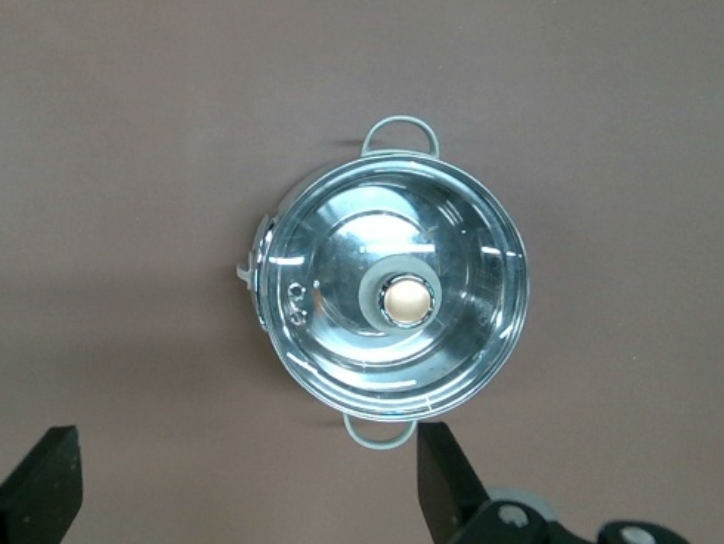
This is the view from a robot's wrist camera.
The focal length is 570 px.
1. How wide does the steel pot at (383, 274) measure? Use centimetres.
approximately 24.5 cm
